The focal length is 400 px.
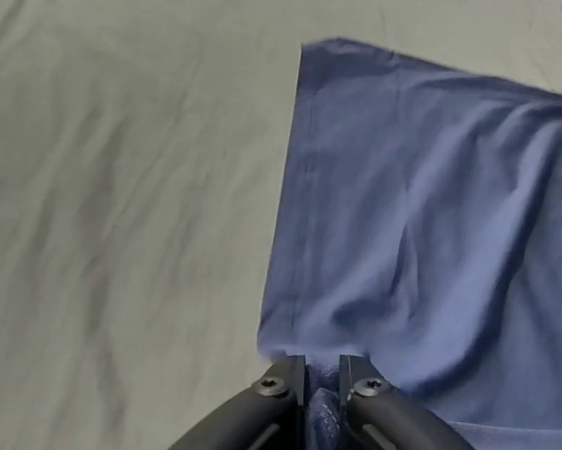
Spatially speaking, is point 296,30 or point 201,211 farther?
point 296,30

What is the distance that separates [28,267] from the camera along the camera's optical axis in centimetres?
23.9

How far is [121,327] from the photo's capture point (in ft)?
0.73

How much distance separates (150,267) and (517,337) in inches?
9.23

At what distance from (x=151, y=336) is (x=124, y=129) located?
18.6 centimetres

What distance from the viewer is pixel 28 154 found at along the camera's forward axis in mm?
301

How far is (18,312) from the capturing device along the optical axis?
0.22 meters

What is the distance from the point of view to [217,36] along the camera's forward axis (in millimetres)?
426

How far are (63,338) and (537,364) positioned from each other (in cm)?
28.5

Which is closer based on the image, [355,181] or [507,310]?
[507,310]

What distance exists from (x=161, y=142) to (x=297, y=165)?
0.11 metres

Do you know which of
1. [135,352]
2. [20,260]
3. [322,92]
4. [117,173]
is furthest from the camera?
[322,92]

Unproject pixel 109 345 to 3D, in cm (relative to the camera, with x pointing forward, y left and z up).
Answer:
(21.4, 9.9, -7.0)

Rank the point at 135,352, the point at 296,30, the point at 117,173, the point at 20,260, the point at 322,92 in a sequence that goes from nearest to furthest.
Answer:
the point at 135,352 → the point at 20,260 → the point at 117,173 → the point at 322,92 → the point at 296,30

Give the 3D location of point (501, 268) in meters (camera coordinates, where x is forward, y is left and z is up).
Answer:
(0.245, -0.148, -0.032)

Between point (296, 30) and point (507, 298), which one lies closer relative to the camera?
point (507, 298)

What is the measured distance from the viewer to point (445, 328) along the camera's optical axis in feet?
0.72

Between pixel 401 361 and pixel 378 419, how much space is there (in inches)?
5.60

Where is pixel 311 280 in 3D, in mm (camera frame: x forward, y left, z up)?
(241, -18, -33)

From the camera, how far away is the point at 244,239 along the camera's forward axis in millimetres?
262

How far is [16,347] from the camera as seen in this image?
0.21 m

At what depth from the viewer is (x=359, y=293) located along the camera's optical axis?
23.6 centimetres

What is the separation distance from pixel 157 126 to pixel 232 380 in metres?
0.22
